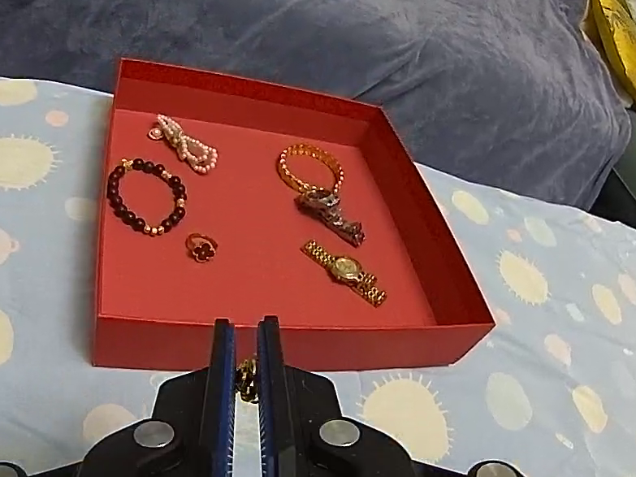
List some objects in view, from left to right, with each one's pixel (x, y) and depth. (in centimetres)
pearl bracelet: [201, 158]; 37.6 cm
gold ring: [202, 248]; 31.8 cm
red box: [235, 254]; 33.5 cm
gold wristwatch: [348, 271]; 34.3 cm

